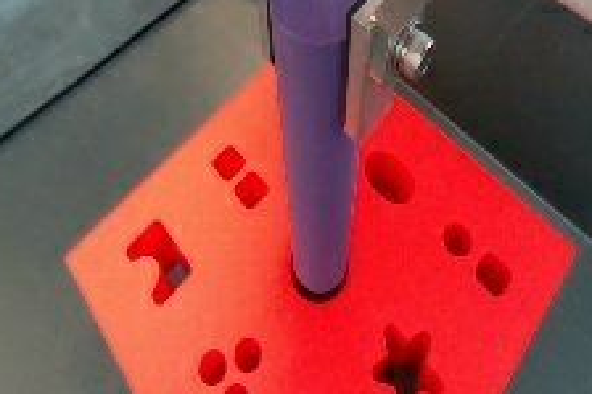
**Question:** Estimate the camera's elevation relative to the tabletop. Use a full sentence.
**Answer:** The lens's height over the tabletop is 11.1 inches.

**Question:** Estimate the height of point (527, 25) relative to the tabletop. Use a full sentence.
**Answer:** Relative to the tabletop, the height of point (527, 25) is 3.2 inches.

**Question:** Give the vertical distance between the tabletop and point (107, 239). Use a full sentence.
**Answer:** Point (107, 239) is 1.8 inches above the tabletop.

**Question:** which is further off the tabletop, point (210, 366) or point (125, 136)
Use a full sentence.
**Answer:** Of point (210, 366) and point (125, 136), point (210, 366) is higher.

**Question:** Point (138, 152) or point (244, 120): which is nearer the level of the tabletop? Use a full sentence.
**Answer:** The one that's lower is point (138, 152).

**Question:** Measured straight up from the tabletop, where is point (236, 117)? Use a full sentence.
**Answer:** Measured up from the tabletop, point (236, 117) is at 1.7 inches.

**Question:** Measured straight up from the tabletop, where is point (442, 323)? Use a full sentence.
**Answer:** Measured up from the tabletop, point (442, 323) is at 1.9 inches.

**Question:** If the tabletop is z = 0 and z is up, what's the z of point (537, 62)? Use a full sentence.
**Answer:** Point (537, 62) is 2.6 inches above the tabletop.

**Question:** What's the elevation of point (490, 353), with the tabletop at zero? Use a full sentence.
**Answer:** Relative to the tabletop, the height of point (490, 353) is 1.9 inches.

